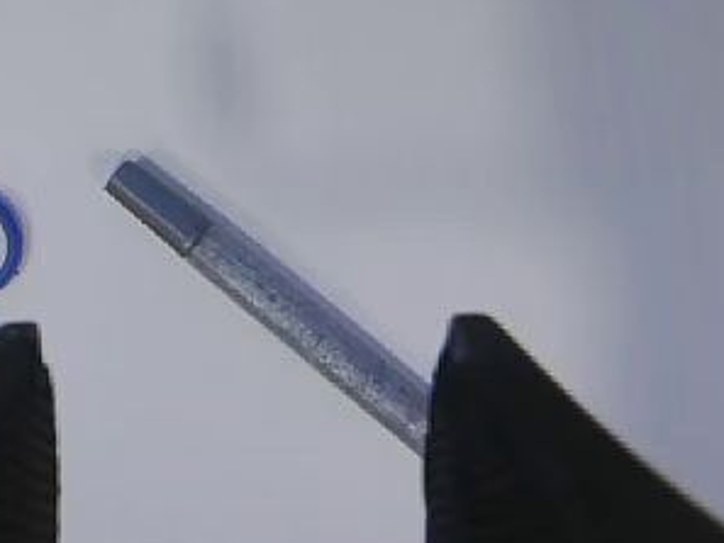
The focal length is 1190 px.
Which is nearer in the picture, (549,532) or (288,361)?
(549,532)

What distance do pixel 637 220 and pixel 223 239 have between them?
0.119m

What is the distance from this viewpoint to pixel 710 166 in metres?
0.344

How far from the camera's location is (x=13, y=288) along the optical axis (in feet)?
1.223

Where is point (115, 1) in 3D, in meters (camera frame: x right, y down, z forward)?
(-0.074, -0.081, 0.352)

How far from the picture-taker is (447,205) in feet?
1.160

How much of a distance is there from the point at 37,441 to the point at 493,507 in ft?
0.132

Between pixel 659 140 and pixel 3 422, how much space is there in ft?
0.905

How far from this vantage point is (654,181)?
1.135 feet

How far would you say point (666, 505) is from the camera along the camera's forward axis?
0.089m

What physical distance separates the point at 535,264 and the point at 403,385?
5.2 cm

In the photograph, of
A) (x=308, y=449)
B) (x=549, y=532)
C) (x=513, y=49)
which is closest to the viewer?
(x=549, y=532)

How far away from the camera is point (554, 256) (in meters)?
0.353

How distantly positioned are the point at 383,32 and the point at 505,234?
6.8 centimetres

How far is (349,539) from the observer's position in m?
0.376

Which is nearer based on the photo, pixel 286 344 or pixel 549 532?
pixel 549 532

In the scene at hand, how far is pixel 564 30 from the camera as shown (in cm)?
34.0

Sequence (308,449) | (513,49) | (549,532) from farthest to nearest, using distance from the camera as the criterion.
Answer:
(308,449), (513,49), (549,532)

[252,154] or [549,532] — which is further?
[252,154]

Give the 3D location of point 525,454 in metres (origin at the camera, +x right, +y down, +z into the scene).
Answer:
(0.012, 0.013, 0.094)

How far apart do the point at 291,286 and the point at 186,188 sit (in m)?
0.043

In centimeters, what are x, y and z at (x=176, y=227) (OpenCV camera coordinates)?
(-5.4, -1.3, 35.1)

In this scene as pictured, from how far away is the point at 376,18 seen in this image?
34.5cm
